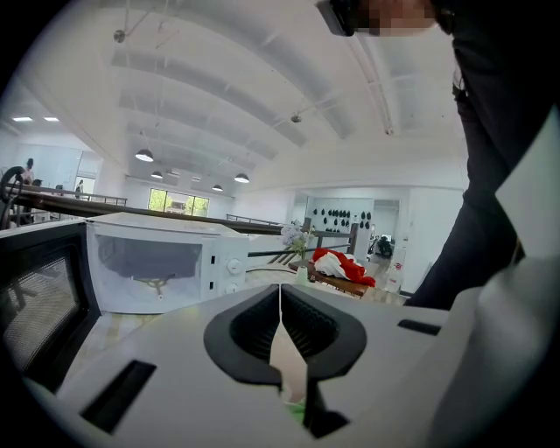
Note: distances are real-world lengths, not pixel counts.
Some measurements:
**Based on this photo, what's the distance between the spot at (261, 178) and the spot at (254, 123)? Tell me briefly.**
The distance is about 2.31 m.

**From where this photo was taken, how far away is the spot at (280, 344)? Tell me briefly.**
The camera is 0.27 m from the spot at (280, 344).

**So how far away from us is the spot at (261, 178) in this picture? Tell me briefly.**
That's 5.23 m.

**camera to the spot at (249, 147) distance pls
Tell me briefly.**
Maybe 4.14 m.

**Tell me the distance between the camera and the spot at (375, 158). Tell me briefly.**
Roughly 2.46 m from the viewpoint.

